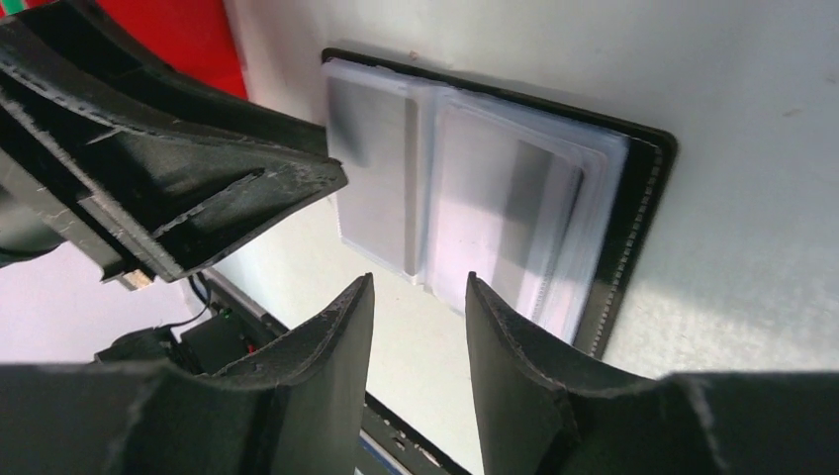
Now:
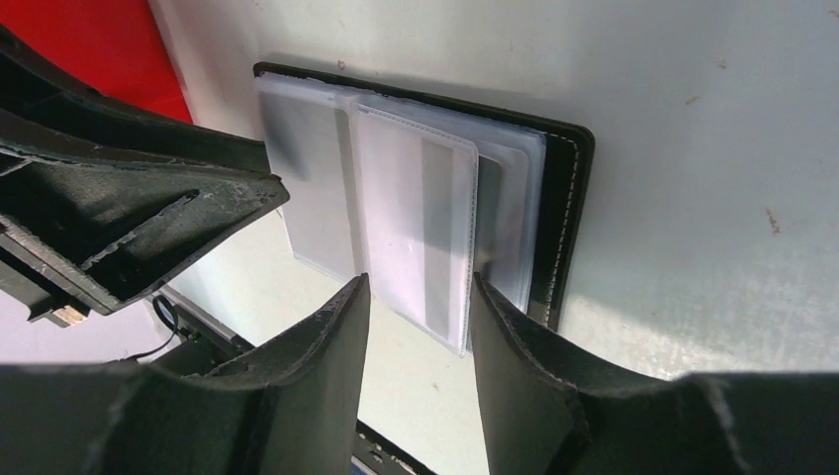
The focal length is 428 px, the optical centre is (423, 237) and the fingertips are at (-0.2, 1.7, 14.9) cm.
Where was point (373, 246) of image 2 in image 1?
[434, 237]
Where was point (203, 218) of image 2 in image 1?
[265, 196]
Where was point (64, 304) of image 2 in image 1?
[134, 268]
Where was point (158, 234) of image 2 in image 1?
[222, 208]
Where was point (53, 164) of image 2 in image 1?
[138, 135]
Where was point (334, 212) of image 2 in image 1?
[390, 200]
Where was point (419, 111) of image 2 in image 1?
[496, 106]
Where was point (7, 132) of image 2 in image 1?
[102, 101]
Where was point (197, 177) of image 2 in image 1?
[264, 156]
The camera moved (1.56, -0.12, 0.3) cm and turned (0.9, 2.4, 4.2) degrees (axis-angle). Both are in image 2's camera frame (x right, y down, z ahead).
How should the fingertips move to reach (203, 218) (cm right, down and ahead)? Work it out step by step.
In image 1: (265, 196)
Lens distortion: small
Without the rotation = (265, 196) rotated by (-0.9, -2.4, -4.2) degrees = (242, 215)
Parallax in x = 242 - 203 = 39 px
Pixels from centre = 242 - 423 = -181 px
Depth = (focal length × move right - pixels from centre × move ahead) / parallax = (428 × 1.56 - (-181) × 0.3) / 39 = (667.68 - (-54.3)) / 39 = 721.98 / 39 = 18.5 cm
Right of the camera = (x - centre x) × depth / focal length = (203 - 423) × 18.5 / 428 = -9.5 cm
Down from the camera = (y - centre y) × depth / focal length = (218 - 237) × 18.5 / 428 = -0.8 cm
Offset = (right, down, depth) - fingertips = (-9.5, -0.8, 18.5) - (-0.2, 1.7, 14.9) = (-9.3, -2.5, 3.6) cm
Is that point where the fingertips would close? no
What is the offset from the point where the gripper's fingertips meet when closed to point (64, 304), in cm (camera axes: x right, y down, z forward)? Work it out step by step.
In image 1: (134, 268)
Lens distortion: small
Without the rotation = (134, 268) rotated by (-0.9, -2.4, -4.2) degrees = (110, 298)
Parallax in x = 110 - 64 = 46 px
Pixels from centre = 110 - 423 = -313 px
Depth = (focal length × move right - pixels from centre × move ahead) / parallax = (428 × 1.56 - (-313) × 0.3) / 46 = (667.68 - (-93.9)) / 46 = 761.58 / 46 = 16.6 cm
Right of the camera ≈ -14.1 cm
Down from the camera ≈ 2.6 cm
Offset = (right, down, depth) - fingertips = (-14.1, 2.6, 16.6) - (-0.2, 1.7, 14.9) = (-13.9, 0.9, 1.7) cm
Is that point where the fingertips would close? no
